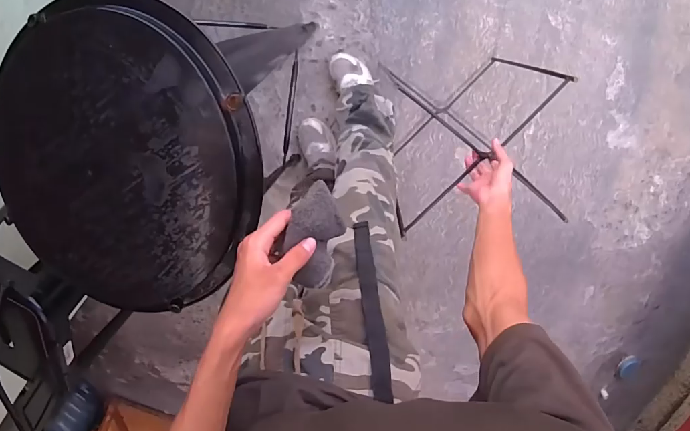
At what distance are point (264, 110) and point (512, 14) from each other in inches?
31.14

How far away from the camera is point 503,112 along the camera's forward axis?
115.8cm

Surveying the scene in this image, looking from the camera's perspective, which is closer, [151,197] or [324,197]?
[324,197]

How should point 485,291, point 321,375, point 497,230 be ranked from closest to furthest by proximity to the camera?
point 485,291, point 321,375, point 497,230

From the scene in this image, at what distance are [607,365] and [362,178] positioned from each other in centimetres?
180.4

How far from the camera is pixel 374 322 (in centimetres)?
52.3

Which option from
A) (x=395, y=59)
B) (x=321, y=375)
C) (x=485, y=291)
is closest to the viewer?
(x=485, y=291)

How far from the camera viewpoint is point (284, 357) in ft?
1.65

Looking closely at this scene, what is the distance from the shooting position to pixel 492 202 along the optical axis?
596 mm

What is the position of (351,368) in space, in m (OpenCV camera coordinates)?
(0.006, 0.188, 0.480)

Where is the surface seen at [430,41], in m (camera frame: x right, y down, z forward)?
(0.239, -0.491, 1.075)

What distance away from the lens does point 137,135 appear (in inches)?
17.28

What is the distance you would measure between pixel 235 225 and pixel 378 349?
9.20 inches

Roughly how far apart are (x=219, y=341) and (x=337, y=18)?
972mm

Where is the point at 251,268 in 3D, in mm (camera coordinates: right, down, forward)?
(-89, 51, 385)

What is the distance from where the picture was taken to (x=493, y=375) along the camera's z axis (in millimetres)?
331

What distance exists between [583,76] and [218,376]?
129.7 centimetres

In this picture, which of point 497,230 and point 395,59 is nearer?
point 497,230

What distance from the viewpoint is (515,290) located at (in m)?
0.42

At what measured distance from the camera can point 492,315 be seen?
0.39 meters

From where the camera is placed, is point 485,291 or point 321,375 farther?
point 321,375

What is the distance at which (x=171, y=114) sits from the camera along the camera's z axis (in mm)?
428

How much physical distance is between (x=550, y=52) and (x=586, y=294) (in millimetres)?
1017
